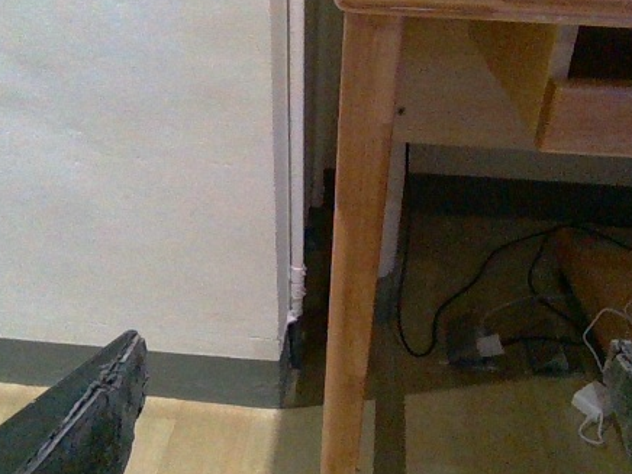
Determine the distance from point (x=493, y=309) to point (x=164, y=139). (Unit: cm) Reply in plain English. Straight line: 83.0 cm.
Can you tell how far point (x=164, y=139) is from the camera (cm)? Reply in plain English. It's about 74.3 cm away.
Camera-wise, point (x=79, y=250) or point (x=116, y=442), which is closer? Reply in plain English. point (x=116, y=442)
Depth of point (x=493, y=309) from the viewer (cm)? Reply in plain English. It's about 126.2 cm away.
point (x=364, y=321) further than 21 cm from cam yes
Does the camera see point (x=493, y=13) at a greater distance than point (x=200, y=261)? no
